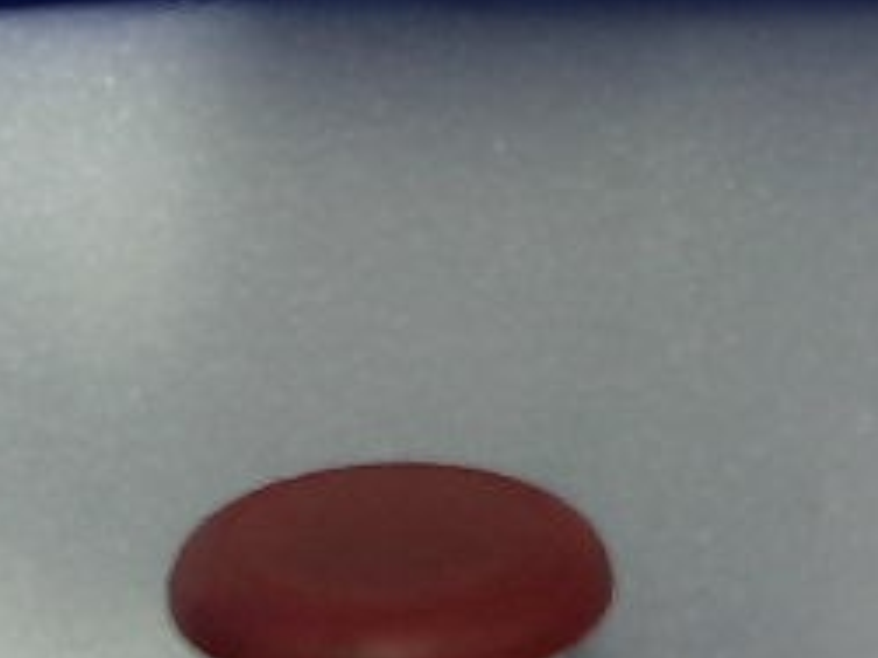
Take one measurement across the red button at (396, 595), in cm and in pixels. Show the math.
Real size ≈ 3.8 cm
Edges: (169, 595), (610, 595)
Size in pixels = 610 - 169 = 441 px
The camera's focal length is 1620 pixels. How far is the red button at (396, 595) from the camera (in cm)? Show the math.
Depth = focal length × real size / size in pixels = 1620 × 3.8 / 441 = 14.0 cm
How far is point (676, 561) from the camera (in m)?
0.175
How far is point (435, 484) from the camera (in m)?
0.151
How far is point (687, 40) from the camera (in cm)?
16.7
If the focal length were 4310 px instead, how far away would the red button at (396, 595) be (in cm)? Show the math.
Depth = focal length × real size / size in pixels = 4310 × 3.8 / 441 = 37.1 cm
